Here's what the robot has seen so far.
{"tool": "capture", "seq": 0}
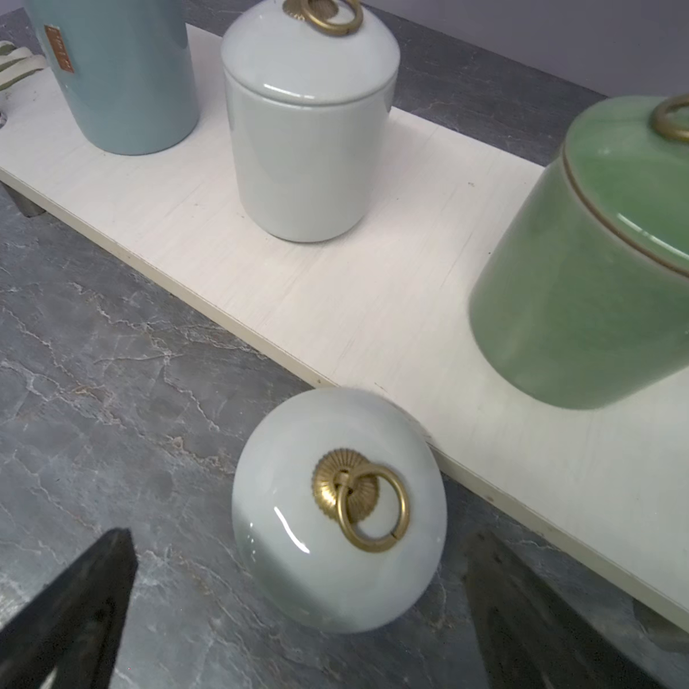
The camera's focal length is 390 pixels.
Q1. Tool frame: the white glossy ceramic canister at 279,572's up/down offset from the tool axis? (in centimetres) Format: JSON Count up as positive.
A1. {"up_cm": -2.9}

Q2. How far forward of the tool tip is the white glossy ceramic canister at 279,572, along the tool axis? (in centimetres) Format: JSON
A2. {"value_cm": 1.5}

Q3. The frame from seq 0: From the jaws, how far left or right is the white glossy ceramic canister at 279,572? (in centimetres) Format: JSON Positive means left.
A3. {"left_cm": 0.6}

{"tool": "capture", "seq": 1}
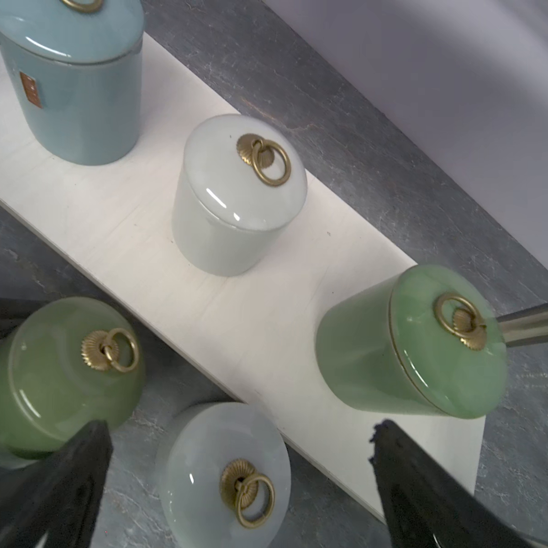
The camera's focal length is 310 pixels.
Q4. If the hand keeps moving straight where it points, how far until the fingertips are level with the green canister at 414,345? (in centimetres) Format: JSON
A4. {"value_cm": 6.3}

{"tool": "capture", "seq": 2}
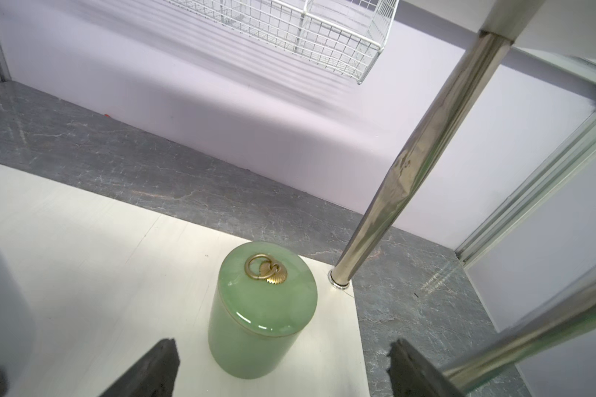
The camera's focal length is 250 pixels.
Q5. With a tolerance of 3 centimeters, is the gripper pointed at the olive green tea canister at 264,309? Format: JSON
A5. {"value": false}

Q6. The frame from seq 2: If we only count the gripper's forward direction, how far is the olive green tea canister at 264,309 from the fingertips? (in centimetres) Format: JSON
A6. {"value_cm": 6.5}

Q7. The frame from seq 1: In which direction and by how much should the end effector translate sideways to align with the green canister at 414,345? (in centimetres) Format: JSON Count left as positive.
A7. {"left_cm": -9.0}

